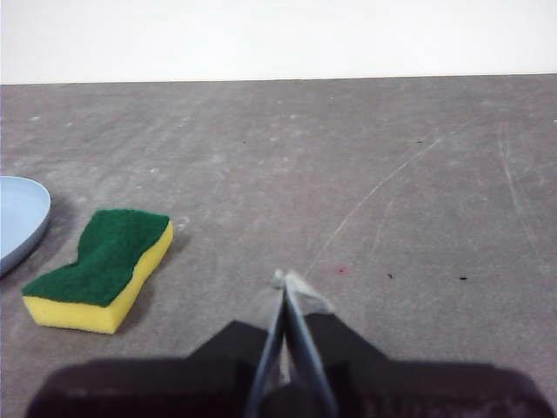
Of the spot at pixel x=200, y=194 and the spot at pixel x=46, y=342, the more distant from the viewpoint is the spot at pixel x=200, y=194.
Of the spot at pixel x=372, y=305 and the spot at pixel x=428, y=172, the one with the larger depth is the spot at pixel x=428, y=172.
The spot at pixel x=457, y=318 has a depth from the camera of 266 mm.
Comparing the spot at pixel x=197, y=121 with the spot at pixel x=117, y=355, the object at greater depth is the spot at pixel x=197, y=121.
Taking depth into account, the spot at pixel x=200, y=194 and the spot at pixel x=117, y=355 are 196 mm apart.
